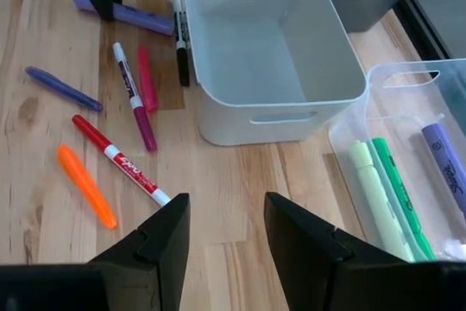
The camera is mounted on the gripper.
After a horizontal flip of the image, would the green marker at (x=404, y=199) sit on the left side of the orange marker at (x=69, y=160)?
yes
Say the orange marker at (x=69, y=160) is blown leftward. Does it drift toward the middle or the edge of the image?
the edge
